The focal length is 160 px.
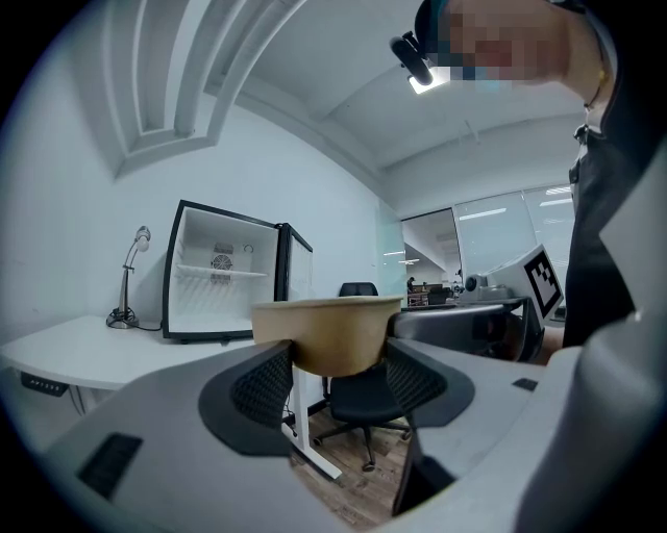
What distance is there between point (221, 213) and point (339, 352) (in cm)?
65.0

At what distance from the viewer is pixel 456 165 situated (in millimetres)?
1940

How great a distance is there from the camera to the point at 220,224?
55.8cm

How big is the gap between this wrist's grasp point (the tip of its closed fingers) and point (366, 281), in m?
1.702

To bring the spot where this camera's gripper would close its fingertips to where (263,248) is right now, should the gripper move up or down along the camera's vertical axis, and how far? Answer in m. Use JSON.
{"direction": "up", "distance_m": 0.137}

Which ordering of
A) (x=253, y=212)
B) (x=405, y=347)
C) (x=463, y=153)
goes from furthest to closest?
(x=463, y=153) → (x=253, y=212) → (x=405, y=347)

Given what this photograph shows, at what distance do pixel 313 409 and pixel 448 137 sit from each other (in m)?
4.012

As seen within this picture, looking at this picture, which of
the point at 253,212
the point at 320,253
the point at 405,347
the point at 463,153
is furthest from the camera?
the point at 463,153

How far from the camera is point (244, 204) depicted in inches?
34.80

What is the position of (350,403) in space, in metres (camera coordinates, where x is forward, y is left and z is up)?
(0.728, -0.080, -0.795)

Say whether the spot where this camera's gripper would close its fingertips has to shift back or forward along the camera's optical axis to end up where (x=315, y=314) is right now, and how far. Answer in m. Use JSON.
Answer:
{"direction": "back", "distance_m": 0.026}

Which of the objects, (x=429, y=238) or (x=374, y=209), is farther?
(x=429, y=238)

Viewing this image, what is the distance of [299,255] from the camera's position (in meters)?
0.818

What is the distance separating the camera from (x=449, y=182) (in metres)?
2.042

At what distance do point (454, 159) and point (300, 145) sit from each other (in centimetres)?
248.0

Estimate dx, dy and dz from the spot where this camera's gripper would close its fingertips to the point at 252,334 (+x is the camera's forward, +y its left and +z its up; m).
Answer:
(0.436, 0.339, -0.221)

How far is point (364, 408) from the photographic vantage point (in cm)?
67.9

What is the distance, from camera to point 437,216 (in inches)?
98.80

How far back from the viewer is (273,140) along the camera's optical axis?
107.4cm

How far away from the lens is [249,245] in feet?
2.504

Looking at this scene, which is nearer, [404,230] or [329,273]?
[329,273]

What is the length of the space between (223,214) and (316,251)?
32.37 inches

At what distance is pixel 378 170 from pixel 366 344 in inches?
128.80

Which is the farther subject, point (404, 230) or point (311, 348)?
point (404, 230)

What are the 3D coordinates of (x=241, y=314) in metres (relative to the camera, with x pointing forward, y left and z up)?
(0.694, 0.476, -0.249)

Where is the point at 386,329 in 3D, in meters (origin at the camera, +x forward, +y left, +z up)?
(0.093, -0.031, -0.041)

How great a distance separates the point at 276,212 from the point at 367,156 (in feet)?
7.440
